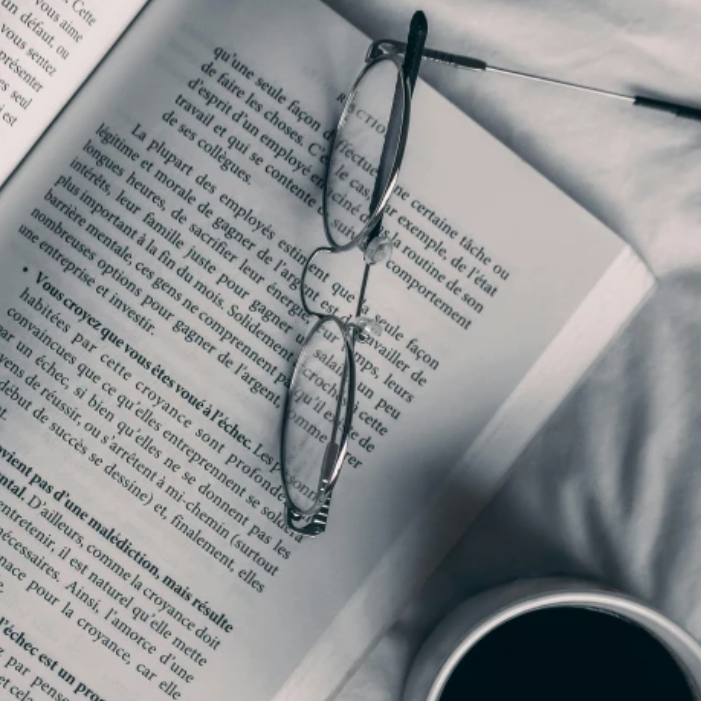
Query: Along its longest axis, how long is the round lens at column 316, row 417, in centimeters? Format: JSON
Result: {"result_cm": 5.2}
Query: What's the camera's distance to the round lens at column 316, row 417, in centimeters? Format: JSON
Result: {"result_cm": 38.3}
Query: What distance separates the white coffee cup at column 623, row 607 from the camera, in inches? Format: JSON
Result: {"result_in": 13.4}
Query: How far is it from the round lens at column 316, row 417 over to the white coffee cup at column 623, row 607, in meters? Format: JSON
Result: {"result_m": 0.093}
